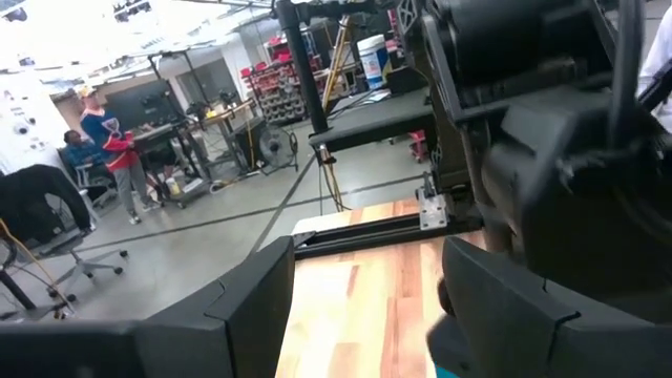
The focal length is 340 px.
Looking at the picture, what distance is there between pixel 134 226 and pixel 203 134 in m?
1.395

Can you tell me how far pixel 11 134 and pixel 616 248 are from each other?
17.713 ft

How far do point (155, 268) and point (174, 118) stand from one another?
191.4 cm

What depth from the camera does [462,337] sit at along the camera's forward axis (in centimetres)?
20.2

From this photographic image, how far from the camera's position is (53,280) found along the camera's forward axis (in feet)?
9.291

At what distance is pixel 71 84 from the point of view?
4.211 metres

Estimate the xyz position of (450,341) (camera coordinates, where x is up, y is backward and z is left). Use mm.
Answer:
(-91, -205, -68)

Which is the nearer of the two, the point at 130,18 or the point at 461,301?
the point at 461,301

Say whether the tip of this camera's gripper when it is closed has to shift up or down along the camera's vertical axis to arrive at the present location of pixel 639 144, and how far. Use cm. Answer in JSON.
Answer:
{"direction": "up", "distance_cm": 3.5}

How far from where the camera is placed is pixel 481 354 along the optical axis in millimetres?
84

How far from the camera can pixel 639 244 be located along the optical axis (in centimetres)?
12.0

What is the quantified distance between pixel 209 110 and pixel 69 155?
5.558 ft

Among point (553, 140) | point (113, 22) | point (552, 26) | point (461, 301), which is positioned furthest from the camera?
point (113, 22)

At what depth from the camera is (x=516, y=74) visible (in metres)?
0.175

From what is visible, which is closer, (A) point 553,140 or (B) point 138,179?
(A) point 553,140

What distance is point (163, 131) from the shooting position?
3.804 meters

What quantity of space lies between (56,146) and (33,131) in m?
0.261

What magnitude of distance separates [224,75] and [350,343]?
15.904ft

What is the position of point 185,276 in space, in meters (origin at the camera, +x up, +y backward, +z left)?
(-0.648, -2.605, 1.183)

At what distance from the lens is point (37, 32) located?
3899 millimetres

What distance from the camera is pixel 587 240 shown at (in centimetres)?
12.3

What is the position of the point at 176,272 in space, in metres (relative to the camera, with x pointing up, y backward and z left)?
(-0.643, -2.719, 1.303)

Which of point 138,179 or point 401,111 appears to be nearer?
point 401,111

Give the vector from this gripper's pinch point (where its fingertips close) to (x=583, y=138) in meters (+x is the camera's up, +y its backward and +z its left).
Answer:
(0.037, -0.004, -0.072)

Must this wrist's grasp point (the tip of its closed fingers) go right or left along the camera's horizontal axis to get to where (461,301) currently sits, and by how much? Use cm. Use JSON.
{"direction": "right", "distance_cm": 2.3}

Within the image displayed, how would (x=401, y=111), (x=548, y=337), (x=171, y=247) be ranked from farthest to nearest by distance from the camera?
(x=171, y=247) > (x=401, y=111) > (x=548, y=337)

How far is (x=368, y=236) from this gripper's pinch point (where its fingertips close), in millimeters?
612
